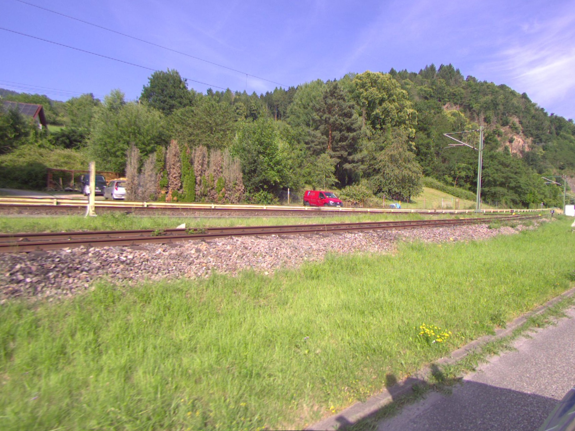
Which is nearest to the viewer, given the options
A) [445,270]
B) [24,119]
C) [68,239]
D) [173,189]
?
[68,239]

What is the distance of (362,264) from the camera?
301 inches

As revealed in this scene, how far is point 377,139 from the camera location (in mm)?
72201

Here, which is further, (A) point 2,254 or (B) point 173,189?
(B) point 173,189

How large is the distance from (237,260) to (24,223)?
5736 mm

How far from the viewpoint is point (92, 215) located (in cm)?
1058

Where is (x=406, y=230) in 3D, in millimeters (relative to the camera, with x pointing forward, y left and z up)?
(11801, -3986, -463)

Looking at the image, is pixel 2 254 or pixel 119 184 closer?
pixel 2 254

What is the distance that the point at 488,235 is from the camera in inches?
559

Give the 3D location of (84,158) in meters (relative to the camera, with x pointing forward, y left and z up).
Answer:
(42.48, 23.83, 6.42)

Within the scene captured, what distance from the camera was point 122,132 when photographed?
130 ft

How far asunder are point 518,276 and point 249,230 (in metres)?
6.53

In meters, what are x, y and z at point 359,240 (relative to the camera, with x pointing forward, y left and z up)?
(9.26, -1.88, -0.63)

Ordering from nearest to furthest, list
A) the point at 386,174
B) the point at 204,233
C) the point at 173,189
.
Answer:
the point at 204,233 → the point at 173,189 → the point at 386,174

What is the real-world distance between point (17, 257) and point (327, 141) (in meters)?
54.3

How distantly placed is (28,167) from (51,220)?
32959 mm

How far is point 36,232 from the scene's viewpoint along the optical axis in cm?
688

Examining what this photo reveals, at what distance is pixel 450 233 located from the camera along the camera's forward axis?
511 inches

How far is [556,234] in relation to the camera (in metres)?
19.0

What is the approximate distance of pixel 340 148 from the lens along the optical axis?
56236mm

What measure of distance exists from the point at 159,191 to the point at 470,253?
18.9m

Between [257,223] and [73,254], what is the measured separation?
7.46 m

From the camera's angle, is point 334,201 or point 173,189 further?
point 334,201
